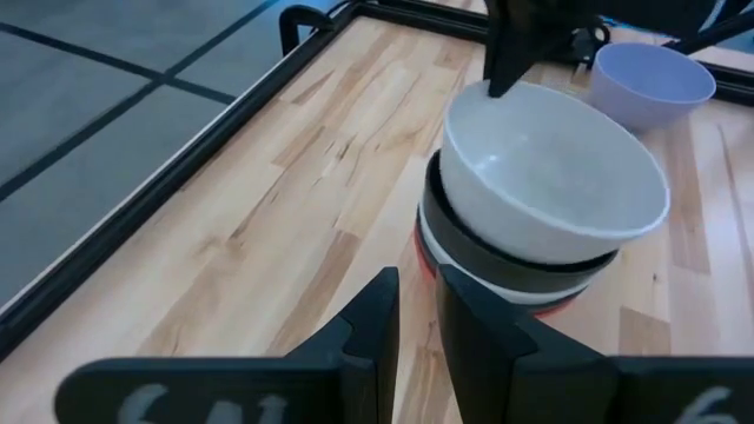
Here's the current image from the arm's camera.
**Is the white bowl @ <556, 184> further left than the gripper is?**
No

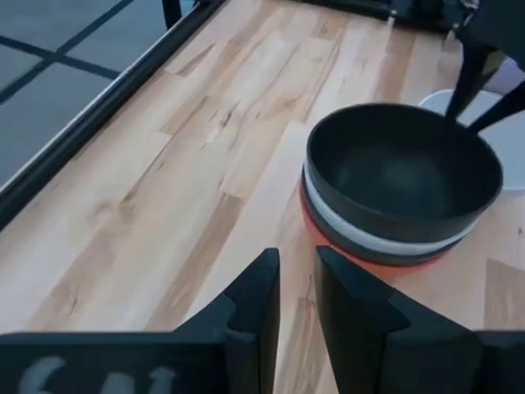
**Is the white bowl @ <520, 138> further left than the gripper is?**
No

